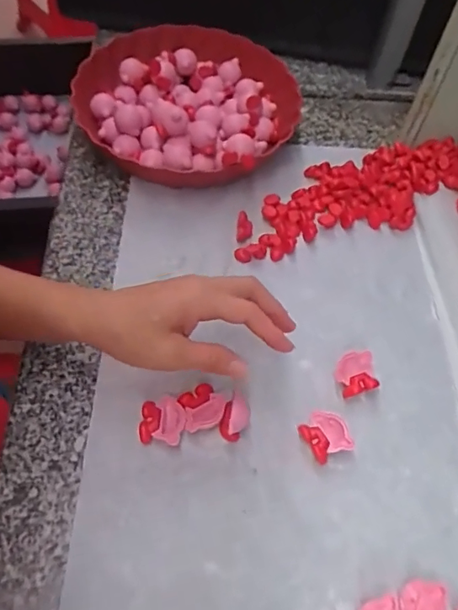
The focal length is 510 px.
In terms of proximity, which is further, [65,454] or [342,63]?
[342,63]

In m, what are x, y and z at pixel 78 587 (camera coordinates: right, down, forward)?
(-0.097, 0.183, 0.337)

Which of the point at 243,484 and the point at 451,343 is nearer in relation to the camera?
the point at 243,484

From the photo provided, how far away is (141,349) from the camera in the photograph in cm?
32.8

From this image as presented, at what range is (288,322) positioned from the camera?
1.241 feet

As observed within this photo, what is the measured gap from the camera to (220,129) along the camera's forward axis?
530 mm

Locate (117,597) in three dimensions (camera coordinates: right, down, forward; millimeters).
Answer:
(-72, 188, 336)

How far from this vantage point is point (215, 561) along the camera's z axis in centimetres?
35.4

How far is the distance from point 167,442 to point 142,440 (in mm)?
20

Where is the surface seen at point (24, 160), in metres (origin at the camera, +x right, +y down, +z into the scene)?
(-0.338, -0.240, 0.818)

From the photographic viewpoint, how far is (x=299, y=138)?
0.596 metres

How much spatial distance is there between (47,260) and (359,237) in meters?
0.308

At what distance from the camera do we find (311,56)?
697 millimetres

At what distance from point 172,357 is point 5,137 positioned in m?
0.714

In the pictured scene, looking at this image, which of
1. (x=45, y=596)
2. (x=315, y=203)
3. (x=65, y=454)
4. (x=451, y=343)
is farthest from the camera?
(x=315, y=203)

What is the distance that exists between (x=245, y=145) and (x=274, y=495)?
0.317 metres

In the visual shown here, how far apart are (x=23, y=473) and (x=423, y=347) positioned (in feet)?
1.116

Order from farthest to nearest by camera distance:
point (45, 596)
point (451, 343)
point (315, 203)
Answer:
point (315, 203)
point (451, 343)
point (45, 596)

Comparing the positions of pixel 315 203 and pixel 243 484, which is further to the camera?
pixel 315 203

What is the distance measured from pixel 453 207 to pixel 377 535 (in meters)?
0.335

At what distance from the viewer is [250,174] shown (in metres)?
0.542

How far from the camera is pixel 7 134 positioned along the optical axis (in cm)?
86.6

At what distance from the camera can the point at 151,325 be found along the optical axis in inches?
12.78
